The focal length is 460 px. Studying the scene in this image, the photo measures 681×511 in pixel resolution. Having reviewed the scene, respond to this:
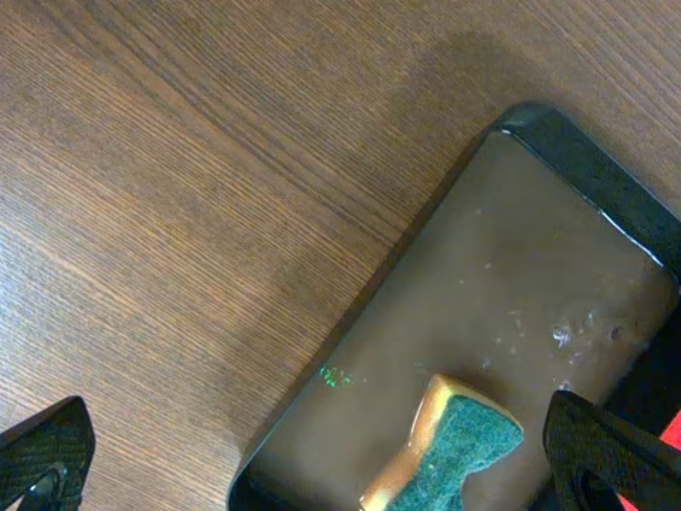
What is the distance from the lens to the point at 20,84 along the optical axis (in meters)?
0.227

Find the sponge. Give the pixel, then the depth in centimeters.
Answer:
(451, 452), 25.7 centimeters

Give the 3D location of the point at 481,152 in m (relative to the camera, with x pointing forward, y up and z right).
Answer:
(0.271, 0.060, 0.082)

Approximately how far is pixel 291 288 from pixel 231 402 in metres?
0.074

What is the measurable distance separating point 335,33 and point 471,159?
0.335ft

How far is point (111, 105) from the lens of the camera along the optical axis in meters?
0.235

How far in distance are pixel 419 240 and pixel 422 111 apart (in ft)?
0.242

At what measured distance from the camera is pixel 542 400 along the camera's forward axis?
29.4 centimetres

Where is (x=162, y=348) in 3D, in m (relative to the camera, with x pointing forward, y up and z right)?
(0.251, -0.052, -0.099)

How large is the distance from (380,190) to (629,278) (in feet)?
0.558

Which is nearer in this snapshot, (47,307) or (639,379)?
(47,307)

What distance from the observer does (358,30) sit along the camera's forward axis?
0.255m

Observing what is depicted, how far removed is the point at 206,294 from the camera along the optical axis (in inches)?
9.96

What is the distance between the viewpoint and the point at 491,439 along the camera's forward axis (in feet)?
0.847

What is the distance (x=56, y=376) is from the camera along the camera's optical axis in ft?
0.797

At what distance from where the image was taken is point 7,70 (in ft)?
0.739
